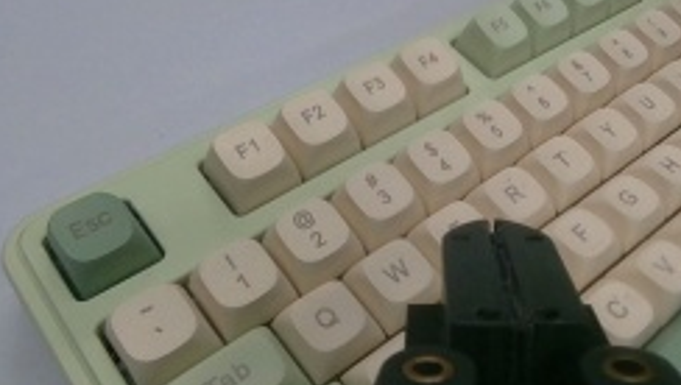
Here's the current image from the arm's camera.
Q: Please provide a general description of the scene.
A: A keyboard with a light green case and a mixture of cream and green keys rests on a plain, pale bluish-grey surface. It is seen at an angle, with its upper left corner in view. The black jaws of a gripper extend over the keys from the bottom of the image.
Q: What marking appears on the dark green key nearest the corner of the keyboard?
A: The letters "Esc"
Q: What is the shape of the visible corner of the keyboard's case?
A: Rounded
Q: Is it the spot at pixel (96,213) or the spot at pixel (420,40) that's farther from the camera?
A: The spot at pixel (420,40).
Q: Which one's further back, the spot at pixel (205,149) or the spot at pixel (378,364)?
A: The spot at pixel (205,149).
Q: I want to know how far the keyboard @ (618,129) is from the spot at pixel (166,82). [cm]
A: 15.3 cm.
